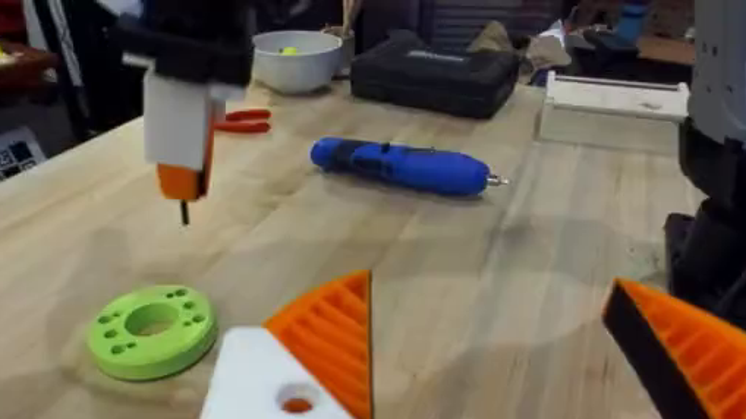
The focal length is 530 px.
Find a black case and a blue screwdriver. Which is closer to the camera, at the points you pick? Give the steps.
Black case: at (403, 73), depth ~ 79.3 cm
Blue screwdriver: at (446, 173), depth ~ 57.0 cm
Depths: 57.0 < 79.3
Answer: blue screwdriver
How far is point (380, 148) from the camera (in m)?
0.603
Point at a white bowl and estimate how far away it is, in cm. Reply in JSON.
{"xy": [293, 73], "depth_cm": 81.7}
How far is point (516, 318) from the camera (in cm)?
43.2
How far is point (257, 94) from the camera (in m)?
0.863
